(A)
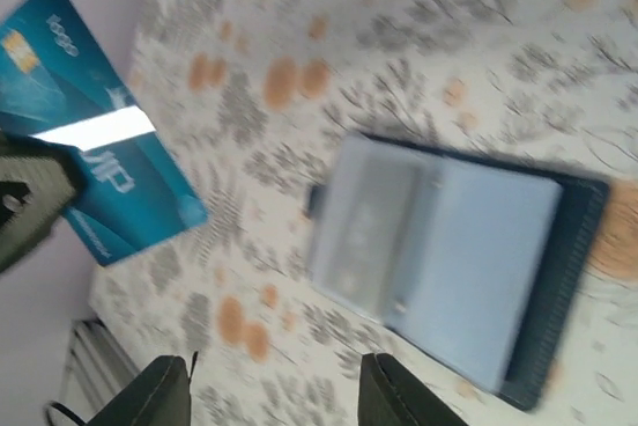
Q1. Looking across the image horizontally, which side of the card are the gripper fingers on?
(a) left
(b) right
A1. b

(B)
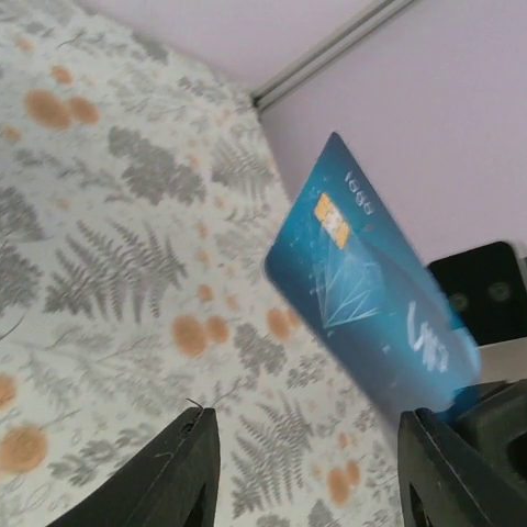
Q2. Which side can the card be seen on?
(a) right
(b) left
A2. a

